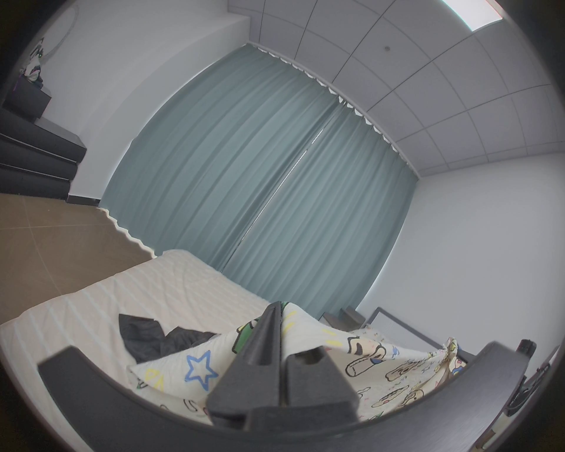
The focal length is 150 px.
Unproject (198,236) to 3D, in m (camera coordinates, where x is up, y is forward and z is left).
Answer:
(-0.098, 1.315, 0.770)

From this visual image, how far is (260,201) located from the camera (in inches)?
55.84

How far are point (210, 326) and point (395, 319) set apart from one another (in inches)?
64.95

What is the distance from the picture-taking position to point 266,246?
1440mm

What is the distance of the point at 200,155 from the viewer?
1295 mm

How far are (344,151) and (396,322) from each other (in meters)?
1.929

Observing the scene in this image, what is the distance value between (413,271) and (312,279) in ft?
3.769

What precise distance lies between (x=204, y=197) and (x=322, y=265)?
1.371 meters

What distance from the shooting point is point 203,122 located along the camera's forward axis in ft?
4.196

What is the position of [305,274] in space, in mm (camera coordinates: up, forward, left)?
(-505, 1526, -248)

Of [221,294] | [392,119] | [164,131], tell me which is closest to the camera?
[221,294]

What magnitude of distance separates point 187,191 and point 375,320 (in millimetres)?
2361

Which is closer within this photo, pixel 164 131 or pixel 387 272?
pixel 164 131

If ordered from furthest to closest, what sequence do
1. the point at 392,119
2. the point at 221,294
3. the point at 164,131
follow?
the point at 392,119 → the point at 164,131 → the point at 221,294

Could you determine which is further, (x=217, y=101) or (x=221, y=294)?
(x=217, y=101)

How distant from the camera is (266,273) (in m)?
1.444

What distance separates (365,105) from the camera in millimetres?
1518

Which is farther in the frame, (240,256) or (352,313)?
(352,313)

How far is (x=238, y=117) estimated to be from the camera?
4.416ft

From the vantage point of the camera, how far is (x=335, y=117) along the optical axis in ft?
5.127

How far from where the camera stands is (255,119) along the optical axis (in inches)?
54.38

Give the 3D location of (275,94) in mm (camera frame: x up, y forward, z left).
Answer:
(1502, 1413, 63)

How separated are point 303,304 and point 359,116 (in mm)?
2473
